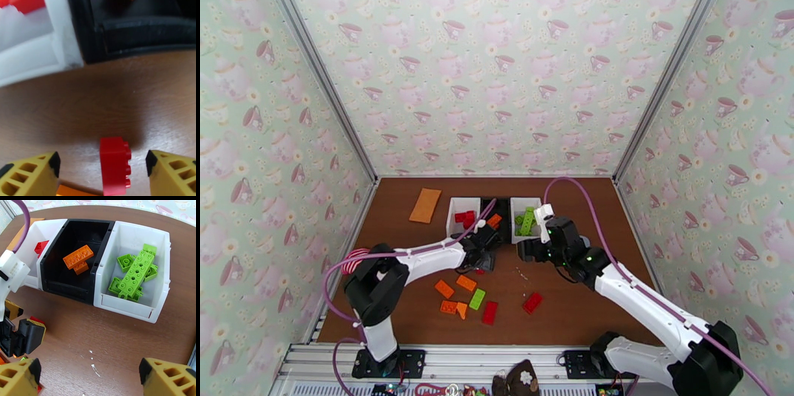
- Which is the far one, point <92, 66> or the red lego located at <115, 166>?
- Point <92, 66>
- How far away does point <40, 150> sit from the point where this was shot? Roughly is fine.
- 13 centimetres
- Looking at this photo, would you say point <51, 99> is nearer to the camera than point <77, 35>? Answer yes or no.
- No
- Could you check if point <47, 18> is closer to the camera than 6 centimetres? Answer yes or no.
- No
